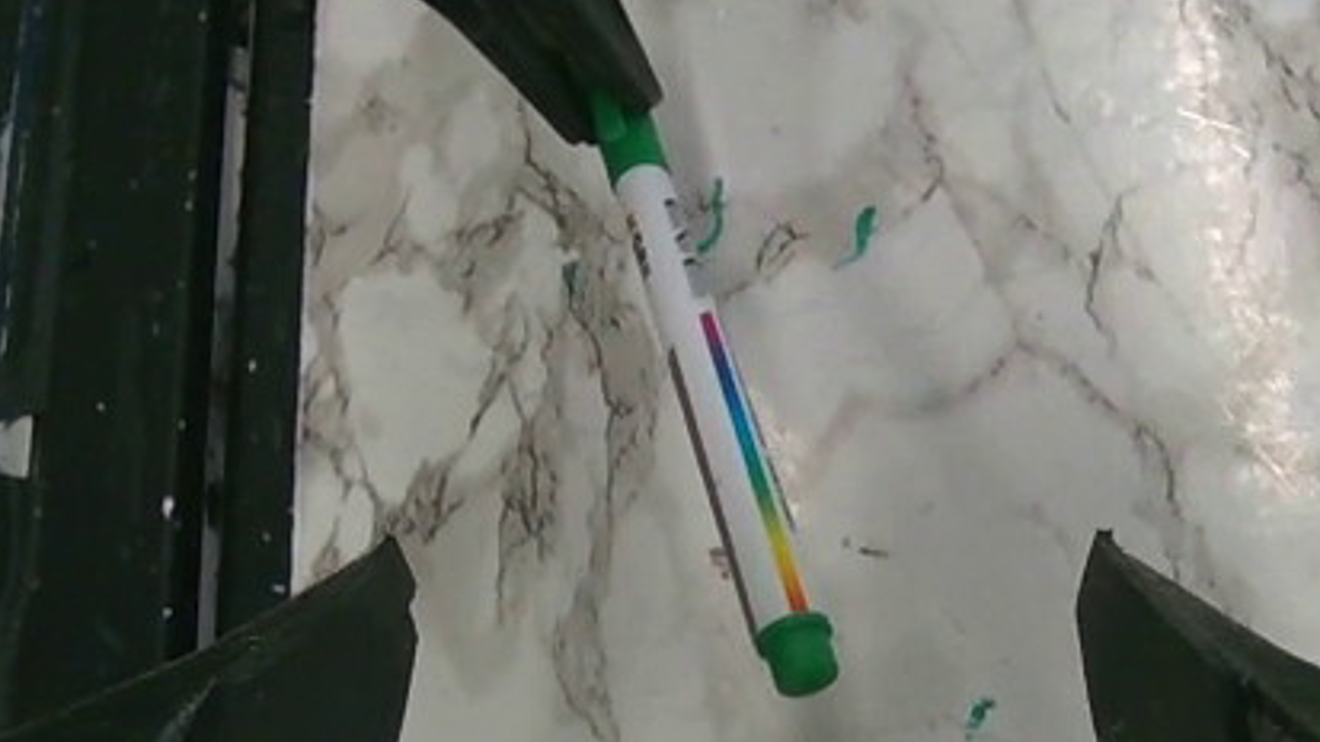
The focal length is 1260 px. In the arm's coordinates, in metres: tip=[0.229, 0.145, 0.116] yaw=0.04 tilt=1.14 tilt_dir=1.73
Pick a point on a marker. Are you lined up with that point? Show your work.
Marker: at (797, 641)
Where the gripper would land if it went straight down: (787, 608)
Gap right in the image ≈ 0.002 m
Gap up in the image ≈ -0.004 m
Image right, in the arm's axes = (cos(yaw), sin(yaw)) = (cos(0.04), sin(0.04)) = (0.999, 0.040)
Image up, in the arm's axes = (-sin(yaw), cos(yaw)) = (-0.040, 0.999)
Move = gap right * image right + gap up * image up = 0.002 * (0.999, 0.040) + (-0.004) * (-0.040, 0.999) = (0.002, -0.004) m
Goal = tip + move = (0.229, 0.145) + (0.002, -0.004) = (0.231, 0.141) m
Distance to move = sqrt(0.002^2 + (-0.004)^2) = 0.004 m
Lined up (within 0.02 m)? 0.004 < 0.02, so yes
